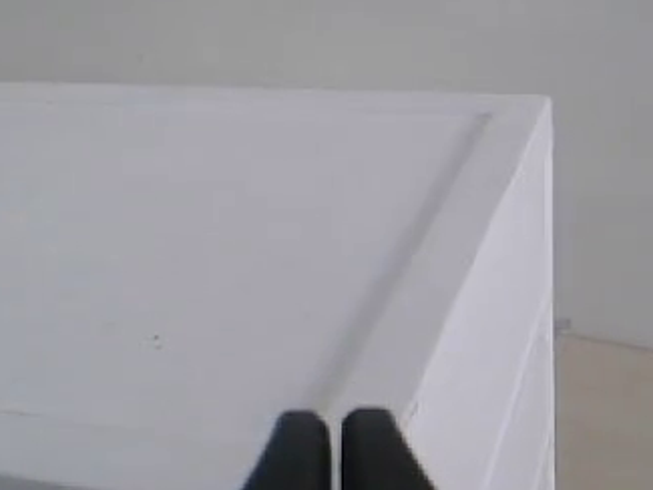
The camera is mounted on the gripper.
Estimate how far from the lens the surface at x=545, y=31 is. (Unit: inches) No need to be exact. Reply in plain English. The range from the camera to the surface at x=545, y=31 is 22 inches.
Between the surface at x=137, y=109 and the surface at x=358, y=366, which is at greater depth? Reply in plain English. Of the pair the surface at x=137, y=109 and the surface at x=358, y=366, the one farther out is the surface at x=137, y=109.
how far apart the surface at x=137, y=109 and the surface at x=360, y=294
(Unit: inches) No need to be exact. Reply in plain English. Going straight from the surface at x=137, y=109 to the surface at x=360, y=294 covers 8 inches.
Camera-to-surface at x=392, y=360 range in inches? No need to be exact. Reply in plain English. The photo places the surface at x=392, y=360 at a depth of 10 inches.
